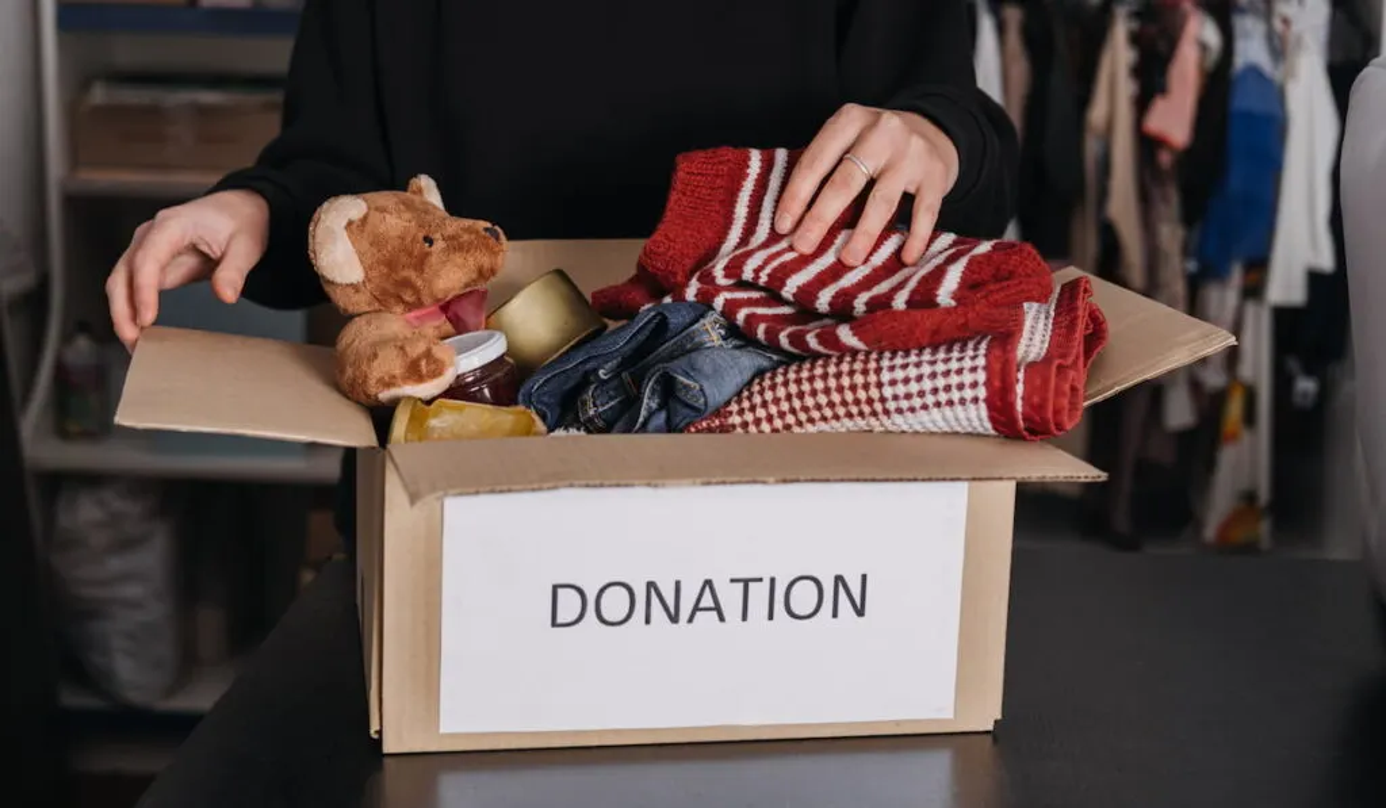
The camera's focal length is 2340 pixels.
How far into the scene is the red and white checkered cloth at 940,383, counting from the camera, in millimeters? 1381 mm or so.
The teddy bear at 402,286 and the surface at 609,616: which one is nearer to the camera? That's the surface at 609,616.
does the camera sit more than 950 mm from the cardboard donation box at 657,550 yes
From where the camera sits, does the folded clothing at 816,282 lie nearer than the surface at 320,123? yes
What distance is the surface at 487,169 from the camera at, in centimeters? The camera is 198.4 cm from the surface at 487,169.
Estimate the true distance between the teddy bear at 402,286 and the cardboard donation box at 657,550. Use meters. About 0.335 m, straight-line.
